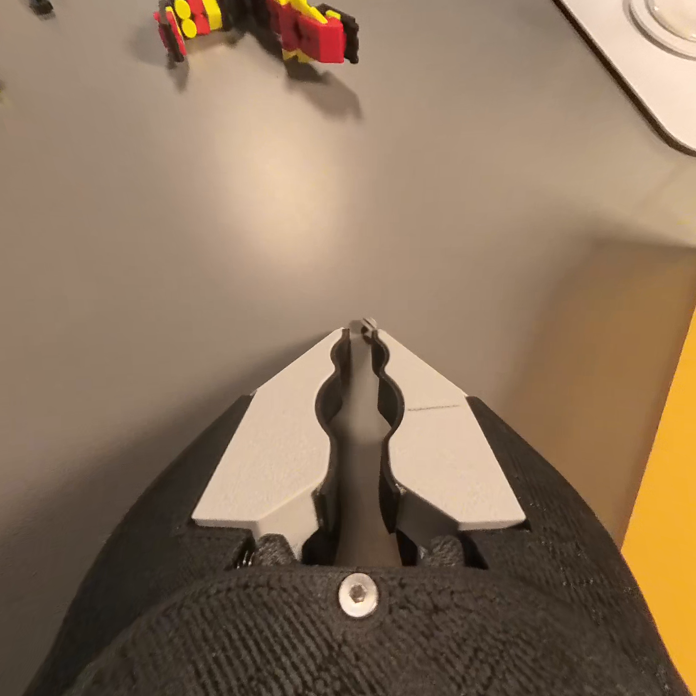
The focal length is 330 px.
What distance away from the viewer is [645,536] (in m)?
0.124

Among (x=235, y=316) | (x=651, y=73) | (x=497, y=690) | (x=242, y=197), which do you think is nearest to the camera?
(x=497, y=690)

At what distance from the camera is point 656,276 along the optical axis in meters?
0.181

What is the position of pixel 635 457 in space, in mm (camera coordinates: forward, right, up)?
(146, 132, -51)

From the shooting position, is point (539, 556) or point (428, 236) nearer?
point (539, 556)

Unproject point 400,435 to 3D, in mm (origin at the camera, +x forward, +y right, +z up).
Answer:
(82, 13, -22)

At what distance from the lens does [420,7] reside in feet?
0.790

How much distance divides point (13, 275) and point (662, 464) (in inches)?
11.60

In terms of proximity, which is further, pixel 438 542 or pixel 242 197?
pixel 242 197

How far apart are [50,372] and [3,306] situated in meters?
0.038

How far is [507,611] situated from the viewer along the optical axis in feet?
0.149

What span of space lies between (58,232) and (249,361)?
0.109 m

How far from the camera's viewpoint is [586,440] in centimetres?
14.8

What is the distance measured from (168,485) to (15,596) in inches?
4.13

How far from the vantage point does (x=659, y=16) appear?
24.3cm

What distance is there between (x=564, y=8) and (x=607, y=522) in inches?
13.79

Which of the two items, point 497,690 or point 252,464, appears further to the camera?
point 252,464

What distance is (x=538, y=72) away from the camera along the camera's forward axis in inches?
9.00

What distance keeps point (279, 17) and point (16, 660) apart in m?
0.304

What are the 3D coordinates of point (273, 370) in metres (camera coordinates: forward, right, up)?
(0.149, -0.033, -0.011)

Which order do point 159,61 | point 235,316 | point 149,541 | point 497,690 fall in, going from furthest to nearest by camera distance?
1. point 159,61
2. point 235,316
3. point 149,541
4. point 497,690

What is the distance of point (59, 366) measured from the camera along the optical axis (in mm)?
143

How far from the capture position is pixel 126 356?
0.147 metres
